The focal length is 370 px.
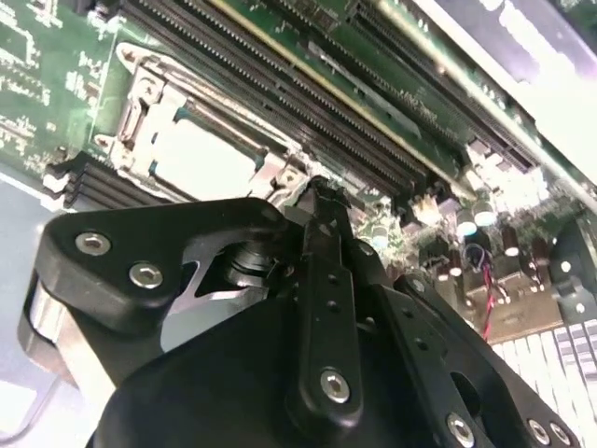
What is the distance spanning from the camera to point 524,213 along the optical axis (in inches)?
6.52

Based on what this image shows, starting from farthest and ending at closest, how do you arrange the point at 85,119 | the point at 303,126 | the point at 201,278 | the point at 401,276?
the point at 85,119, the point at 303,126, the point at 401,276, the point at 201,278

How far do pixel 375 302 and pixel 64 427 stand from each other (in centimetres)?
17.0

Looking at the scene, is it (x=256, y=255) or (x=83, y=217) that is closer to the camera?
(x=83, y=217)

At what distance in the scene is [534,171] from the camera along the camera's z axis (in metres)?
0.15

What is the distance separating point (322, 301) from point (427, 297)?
0.05 meters

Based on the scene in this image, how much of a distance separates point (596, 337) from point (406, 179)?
0.335ft

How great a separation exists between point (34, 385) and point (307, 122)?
177 millimetres

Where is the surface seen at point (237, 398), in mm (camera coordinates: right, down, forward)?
(-10, 29, 61)

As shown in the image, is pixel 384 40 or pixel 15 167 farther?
pixel 15 167

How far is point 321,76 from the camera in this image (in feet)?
0.34

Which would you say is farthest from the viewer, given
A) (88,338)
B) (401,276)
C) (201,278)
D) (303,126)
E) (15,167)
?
(15,167)

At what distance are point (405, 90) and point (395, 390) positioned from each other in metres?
0.10

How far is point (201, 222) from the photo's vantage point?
9.1cm

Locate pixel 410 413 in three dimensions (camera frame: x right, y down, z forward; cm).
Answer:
(2.1, 3.5, 6.7)

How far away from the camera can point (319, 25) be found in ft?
0.41

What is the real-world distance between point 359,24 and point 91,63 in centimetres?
11.1

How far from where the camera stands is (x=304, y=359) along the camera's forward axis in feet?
0.21

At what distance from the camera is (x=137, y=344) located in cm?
6.9

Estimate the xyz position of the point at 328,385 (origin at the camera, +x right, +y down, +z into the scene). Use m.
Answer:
(0.005, 0.027, 0.062)

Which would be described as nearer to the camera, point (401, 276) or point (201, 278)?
point (201, 278)

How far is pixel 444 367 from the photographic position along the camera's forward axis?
7.7 cm

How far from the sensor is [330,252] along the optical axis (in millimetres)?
108
